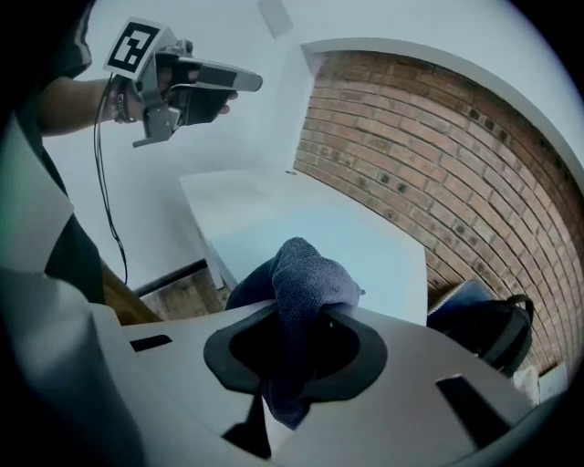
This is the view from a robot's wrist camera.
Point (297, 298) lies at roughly 8 centimetres from the camera.
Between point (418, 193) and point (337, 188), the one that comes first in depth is point (418, 193).
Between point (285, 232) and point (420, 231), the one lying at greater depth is point (420, 231).
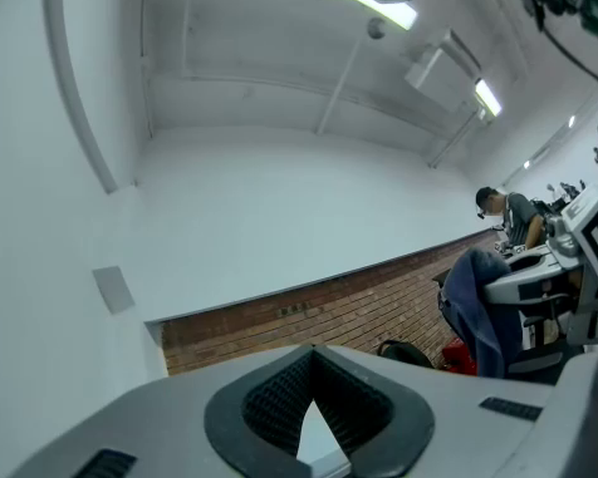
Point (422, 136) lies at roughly 260 centimetres from the camera.
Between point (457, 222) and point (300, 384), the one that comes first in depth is point (300, 384).
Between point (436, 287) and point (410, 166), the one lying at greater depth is point (410, 166).
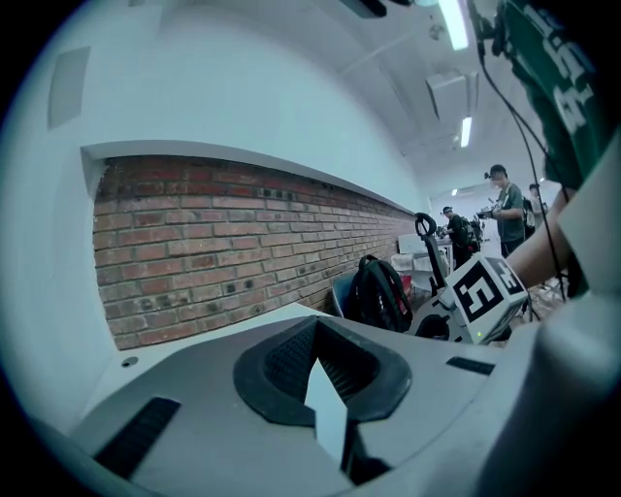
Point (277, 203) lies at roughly 71 centimetres from the camera.
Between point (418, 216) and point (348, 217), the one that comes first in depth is point (418, 216).
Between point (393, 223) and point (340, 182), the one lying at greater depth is point (393, 223).
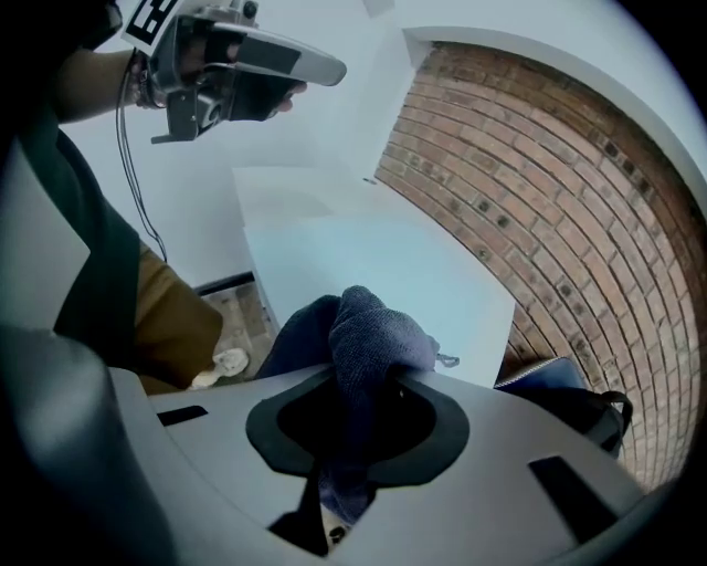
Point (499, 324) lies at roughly 31 centimetres from the camera.
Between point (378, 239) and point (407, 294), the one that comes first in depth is point (407, 294).
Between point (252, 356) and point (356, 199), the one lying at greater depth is point (252, 356).
